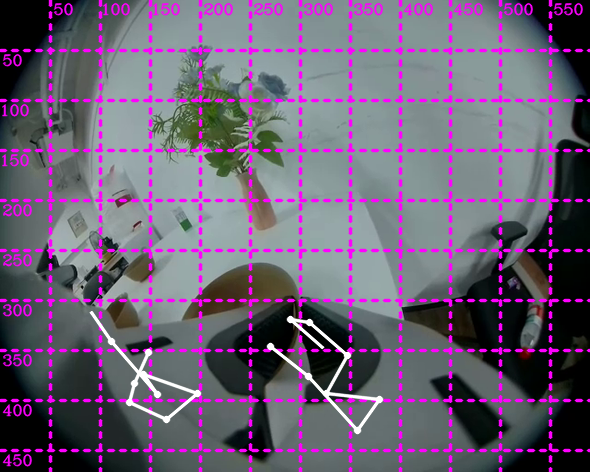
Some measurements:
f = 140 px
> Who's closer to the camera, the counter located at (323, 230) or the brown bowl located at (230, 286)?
the brown bowl
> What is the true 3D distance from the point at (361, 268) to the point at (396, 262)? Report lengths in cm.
about 43 centimetres
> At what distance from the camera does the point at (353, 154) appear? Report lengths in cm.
about 32 centimetres
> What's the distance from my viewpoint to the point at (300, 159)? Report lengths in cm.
about 36 centimetres
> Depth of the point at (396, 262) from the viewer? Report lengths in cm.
about 46 centimetres
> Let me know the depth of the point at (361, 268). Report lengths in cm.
about 16 centimetres
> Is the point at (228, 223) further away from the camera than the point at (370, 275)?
yes
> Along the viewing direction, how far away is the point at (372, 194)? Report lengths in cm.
about 36 centimetres
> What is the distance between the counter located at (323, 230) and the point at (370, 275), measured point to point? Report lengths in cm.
about 12 centimetres
